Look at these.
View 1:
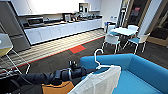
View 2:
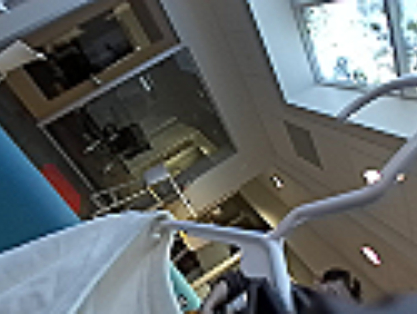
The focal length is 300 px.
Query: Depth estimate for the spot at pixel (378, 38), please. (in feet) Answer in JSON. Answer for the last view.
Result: {"answer_ft": 9.3}
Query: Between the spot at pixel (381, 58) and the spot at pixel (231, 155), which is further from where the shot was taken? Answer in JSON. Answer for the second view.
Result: {"answer": "spot at pixel (231, 155)"}
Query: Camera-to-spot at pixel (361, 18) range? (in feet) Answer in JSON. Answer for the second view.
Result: {"answer_ft": 9.5}
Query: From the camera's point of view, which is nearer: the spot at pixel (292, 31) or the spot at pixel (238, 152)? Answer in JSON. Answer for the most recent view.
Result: {"answer": "spot at pixel (292, 31)"}
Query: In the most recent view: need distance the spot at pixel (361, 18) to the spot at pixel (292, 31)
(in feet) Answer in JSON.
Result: {"answer_ft": 3.2}
